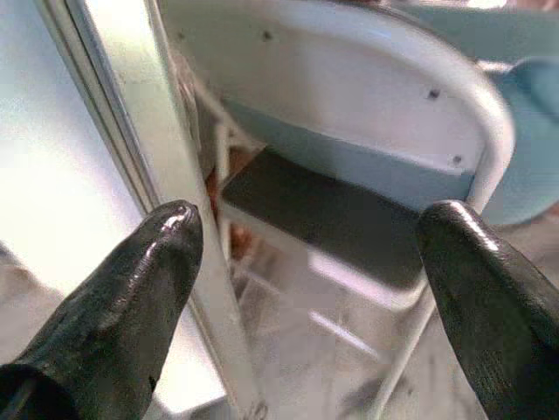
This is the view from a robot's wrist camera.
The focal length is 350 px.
Determine whether pixel (410,73) or pixel (86,46) is closer to the camera. Format: JSON
Answer:
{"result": "pixel (86,46)"}
Would pixel (156,18) be more than 5 inches from the camera in this shot? Format: JSON
Answer:
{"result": true}
depth of pixel (498,400)
(Unit: inches) Format: JSON
Answer:
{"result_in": 2.6}
distance camera pixel (369,17)
(Unit: inches) Format: JSON
Answer:
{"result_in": 9.2}
Find the real distance, not the image one, between pixel (433,208) and pixel (369,17). (Unit: inches) Format: JSON
Answer:
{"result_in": 7.5}
